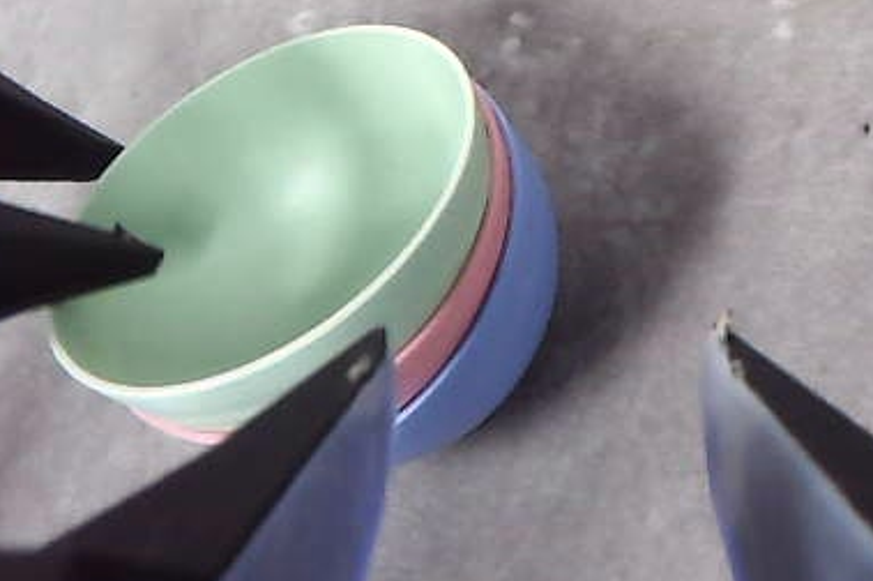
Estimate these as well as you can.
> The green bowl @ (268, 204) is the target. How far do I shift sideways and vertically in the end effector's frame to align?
left: 10.6 centimetres and down: 8.7 centimetres
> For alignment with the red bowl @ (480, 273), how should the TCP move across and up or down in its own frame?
left: 2.0 centimetres and down: 6.7 centimetres
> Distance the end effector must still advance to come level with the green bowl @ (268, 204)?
24.3 centimetres
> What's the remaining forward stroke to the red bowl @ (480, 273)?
14.9 centimetres
